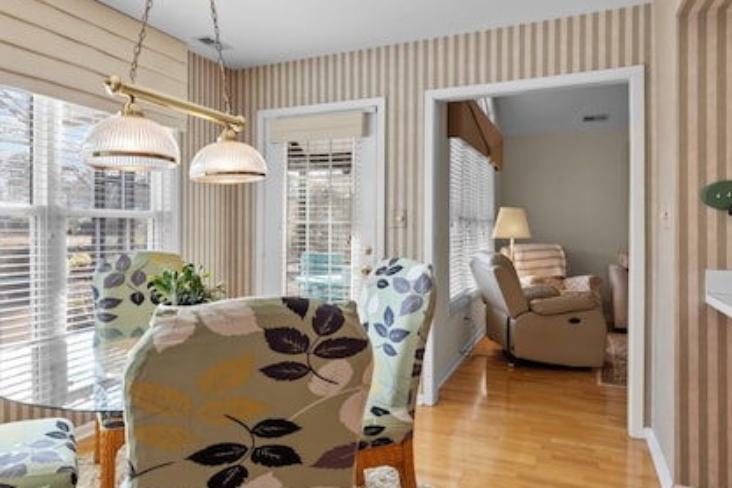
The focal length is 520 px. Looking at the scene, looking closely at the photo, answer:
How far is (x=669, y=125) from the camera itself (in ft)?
8.99

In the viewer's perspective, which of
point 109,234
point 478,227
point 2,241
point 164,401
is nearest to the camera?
point 164,401

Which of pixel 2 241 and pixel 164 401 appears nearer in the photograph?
pixel 164 401

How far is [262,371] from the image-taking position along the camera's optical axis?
97 centimetres

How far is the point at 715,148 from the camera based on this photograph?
2.51 m

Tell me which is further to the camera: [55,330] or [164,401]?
[55,330]

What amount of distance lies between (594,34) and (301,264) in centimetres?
253

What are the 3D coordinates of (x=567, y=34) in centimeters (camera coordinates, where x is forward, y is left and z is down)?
(339, -124, -132)

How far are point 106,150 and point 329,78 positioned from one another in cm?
260

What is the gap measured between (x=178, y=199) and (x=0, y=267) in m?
1.35

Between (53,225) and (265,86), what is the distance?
6.89ft

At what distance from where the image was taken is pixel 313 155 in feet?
13.3

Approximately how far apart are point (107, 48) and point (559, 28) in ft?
9.24

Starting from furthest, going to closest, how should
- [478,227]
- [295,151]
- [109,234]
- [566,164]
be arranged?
[566,164] > [478,227] > [295,151] > [109,234]

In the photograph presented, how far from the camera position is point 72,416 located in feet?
9.72

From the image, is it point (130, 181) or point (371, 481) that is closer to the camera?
point (371, 481)

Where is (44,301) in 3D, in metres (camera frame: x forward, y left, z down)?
(2.65, 1.77, 0.32)

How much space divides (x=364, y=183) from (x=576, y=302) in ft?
6.90

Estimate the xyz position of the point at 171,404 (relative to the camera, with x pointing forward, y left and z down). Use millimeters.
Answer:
(919, 357, 292)

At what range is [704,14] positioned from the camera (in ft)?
8.17

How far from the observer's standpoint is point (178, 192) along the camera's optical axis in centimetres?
358

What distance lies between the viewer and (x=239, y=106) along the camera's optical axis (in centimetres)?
422

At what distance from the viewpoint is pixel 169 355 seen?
0.89 m
